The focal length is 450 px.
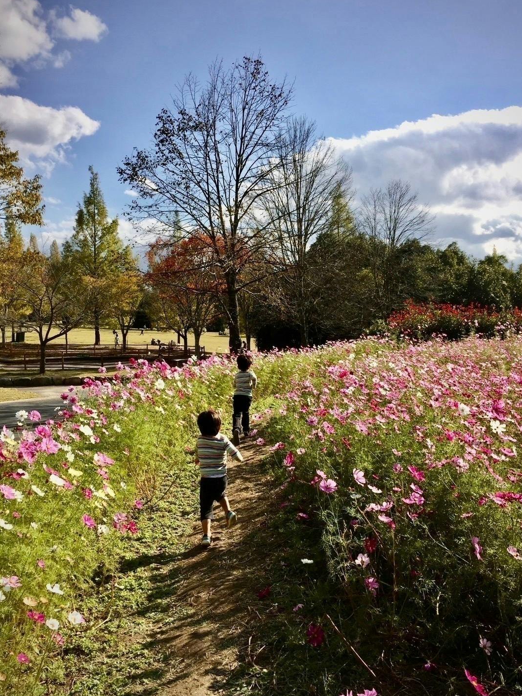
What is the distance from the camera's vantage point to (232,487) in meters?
5.16

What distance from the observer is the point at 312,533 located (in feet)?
11.5

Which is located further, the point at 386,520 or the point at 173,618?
the point at 173,618

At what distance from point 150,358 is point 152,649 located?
28.9m

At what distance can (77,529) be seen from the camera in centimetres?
311

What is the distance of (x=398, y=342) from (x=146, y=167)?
898cm

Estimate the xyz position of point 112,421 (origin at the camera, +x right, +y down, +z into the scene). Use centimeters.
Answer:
(-155, 76, 467)

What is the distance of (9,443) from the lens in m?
3.34

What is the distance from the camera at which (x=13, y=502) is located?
2776 mm

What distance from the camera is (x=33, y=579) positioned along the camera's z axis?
99.1 inches

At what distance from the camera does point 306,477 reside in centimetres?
391

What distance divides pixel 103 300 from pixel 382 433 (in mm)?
24457

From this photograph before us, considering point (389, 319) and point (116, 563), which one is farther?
point (389, 319)

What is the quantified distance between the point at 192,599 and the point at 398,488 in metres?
1.72

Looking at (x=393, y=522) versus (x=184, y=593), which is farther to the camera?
(x=184, y=593)

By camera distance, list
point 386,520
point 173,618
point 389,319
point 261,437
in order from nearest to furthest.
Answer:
point 386,520, point 173,618, point 261,437, point 389,319

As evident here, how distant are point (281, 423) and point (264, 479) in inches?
29.9

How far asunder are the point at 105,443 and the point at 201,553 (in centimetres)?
138

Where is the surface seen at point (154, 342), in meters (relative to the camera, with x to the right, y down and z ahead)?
(-8.77, -0.44, 37.02)

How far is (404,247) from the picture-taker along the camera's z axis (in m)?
26.6

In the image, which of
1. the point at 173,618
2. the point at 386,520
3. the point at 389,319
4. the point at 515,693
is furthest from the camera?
the point at 389,319

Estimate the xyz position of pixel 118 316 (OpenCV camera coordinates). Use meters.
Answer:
(-10.41, -2.29, 32.77)

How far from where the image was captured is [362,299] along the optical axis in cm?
2260
